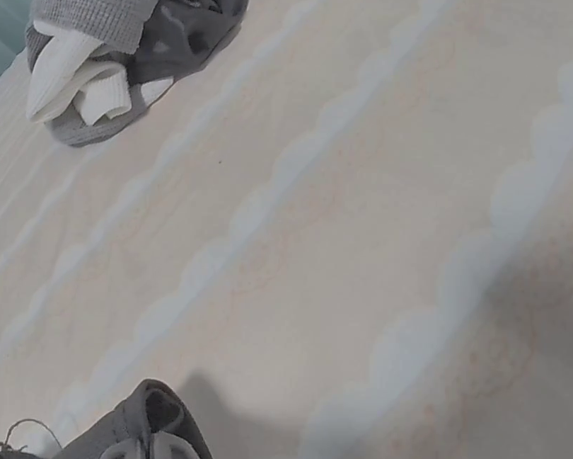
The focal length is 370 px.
(1) Report the depth value at the spot at pixel [100, 190].
Solution: Roughly 0.204 m from the viewpoint.
(2) What's the range from the camera to the spot at pixel [104, 353]?
Solution: The spot at pixel [104, 353] sits about 0.137 m away.
(3) Pick the nearer of the spot at pixel [296, 357] and the spot at pixel [321, 9].
Solution: The spot at pixel [296, 357] is the nearer one.
(4) camera to the spot at pixel [344, 171] distance pls
Solution: That's 0.143 m.
(5) Estimate depth: the spot at pixel [303, 411].
Solution: It's about 0.103 m away.
(6) In this picture, how far from the camera is the spot at pixel [474, 283]?
Solution: It's 0.106 m away.
(7) Can you measure the spot at pixel [321, 9] to the spot at pixel [104, 353]?
Solution: My estimate is 0.218 m.
